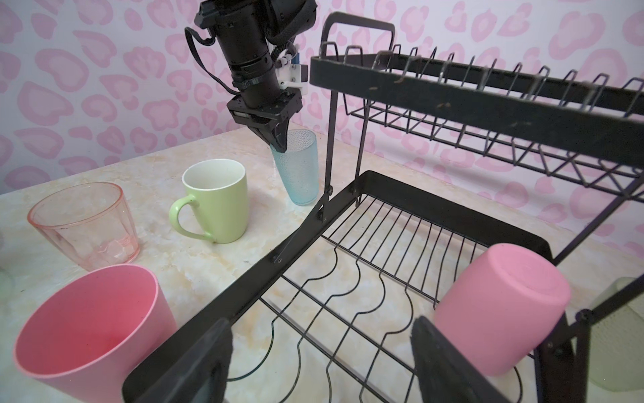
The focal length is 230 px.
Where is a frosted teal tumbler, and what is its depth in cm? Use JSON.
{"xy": [296, 163], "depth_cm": 36.8}
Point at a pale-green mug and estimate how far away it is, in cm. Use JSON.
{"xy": [213, 181], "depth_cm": 35.6}
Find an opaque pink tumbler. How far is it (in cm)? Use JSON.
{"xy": [501, 307], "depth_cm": 18.5}
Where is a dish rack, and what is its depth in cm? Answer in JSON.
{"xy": [515, 115], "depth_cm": 11.9}
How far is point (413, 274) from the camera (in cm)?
33.7
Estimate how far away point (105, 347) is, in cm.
21.2
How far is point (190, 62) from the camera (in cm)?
62.4
